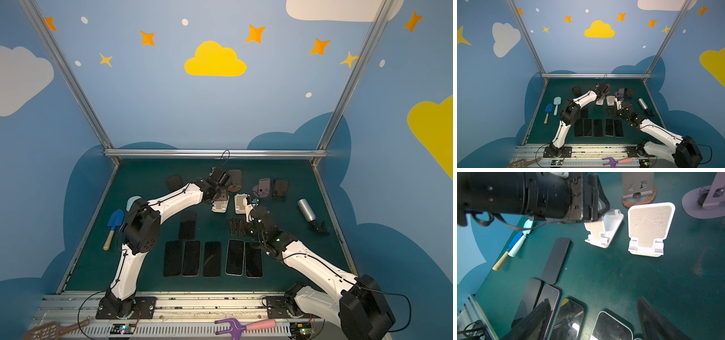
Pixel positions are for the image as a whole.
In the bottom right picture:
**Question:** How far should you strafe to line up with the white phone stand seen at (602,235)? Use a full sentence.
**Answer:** The left/right gap between the gripper fingers and the white phone stand seen at (602,235) measures 3.1 centimetres right.

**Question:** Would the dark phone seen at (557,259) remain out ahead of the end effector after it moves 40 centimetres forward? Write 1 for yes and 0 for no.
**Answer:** 0

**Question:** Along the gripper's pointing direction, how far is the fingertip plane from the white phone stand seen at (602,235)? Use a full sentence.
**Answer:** Along where the gripper points, the separation between its tips and the white phone stand seen at (602,235) is 17.4 centimetres.

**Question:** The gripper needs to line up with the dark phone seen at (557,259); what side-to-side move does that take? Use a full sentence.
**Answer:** For the fingers to line up with the dark phone seen at (557,259), the hand should shift 11.3 centimetres left.

